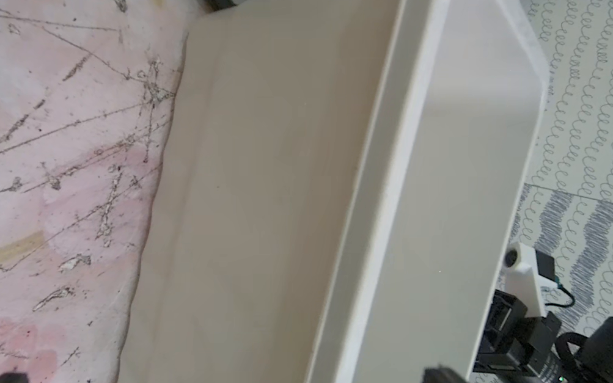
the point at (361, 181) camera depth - 13 centimeters
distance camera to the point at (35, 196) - 18 centimeters
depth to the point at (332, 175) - 15 centimeters
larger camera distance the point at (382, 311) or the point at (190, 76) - The point at (382, 311)
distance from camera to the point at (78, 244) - 20 centimeters
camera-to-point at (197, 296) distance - 19 centimeters
